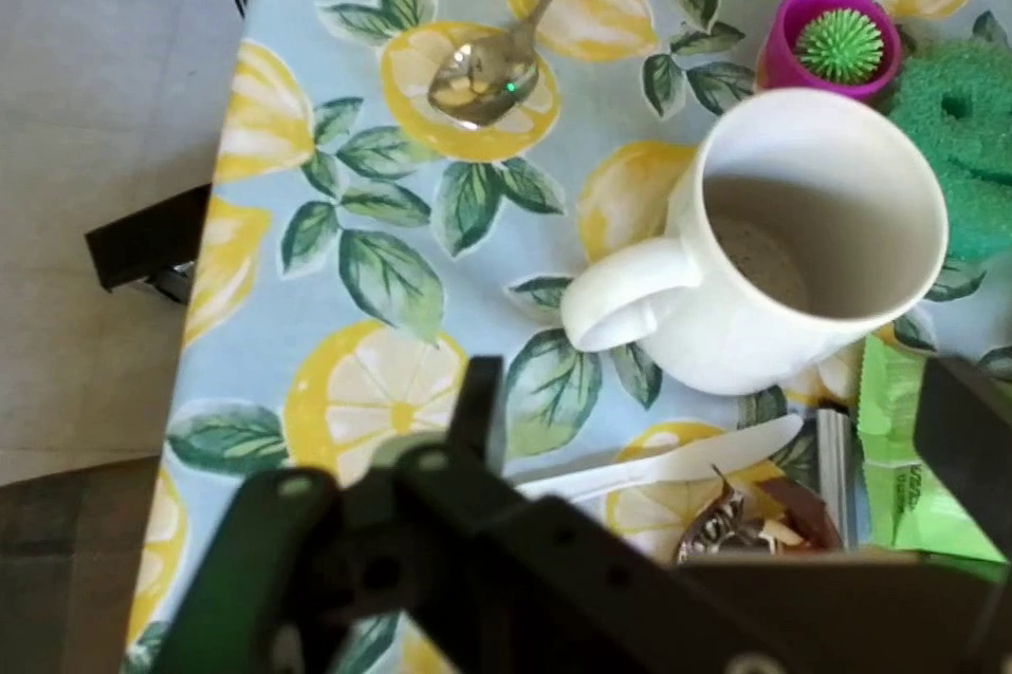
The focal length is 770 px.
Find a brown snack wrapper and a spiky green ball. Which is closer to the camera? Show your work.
Brown snack wrapper: pixel (760, 526), depth ~ 28.2 cm
Spiky green ball: pixel (841, 44), depth ~ 34.7 cm
Comparison: 28.2 < 34.7
Closer to the camera: brown snack wrapper
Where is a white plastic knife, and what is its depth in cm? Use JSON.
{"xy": [678, 464], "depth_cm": 29.8}
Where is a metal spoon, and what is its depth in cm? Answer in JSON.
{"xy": [488, 76], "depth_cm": 32.4}
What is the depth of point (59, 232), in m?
1.022
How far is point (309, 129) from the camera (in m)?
0.325
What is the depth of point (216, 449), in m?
0.276
